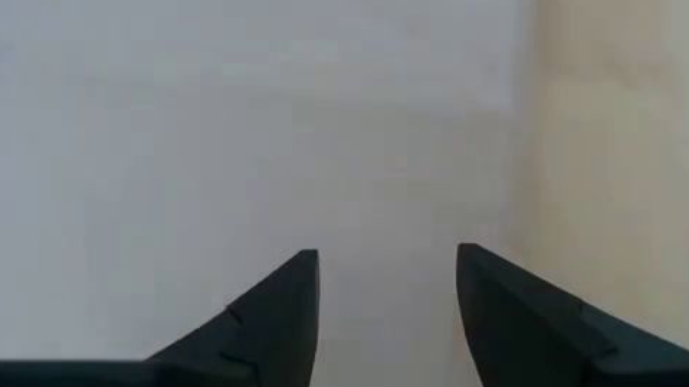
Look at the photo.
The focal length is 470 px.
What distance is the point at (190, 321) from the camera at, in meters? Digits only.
0.139

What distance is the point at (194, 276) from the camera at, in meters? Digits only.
0.142

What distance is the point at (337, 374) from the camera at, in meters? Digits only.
0.131

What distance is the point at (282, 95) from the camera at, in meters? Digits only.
0.151

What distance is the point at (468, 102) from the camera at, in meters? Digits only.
0.143

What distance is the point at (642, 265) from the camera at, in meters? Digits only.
0.128

